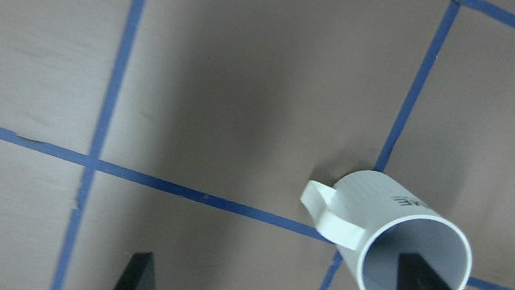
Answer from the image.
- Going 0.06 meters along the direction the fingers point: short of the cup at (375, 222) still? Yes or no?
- yes
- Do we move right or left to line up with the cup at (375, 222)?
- right
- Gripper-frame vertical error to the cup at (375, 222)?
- down by 0.029 meters
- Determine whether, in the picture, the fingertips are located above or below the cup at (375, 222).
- below
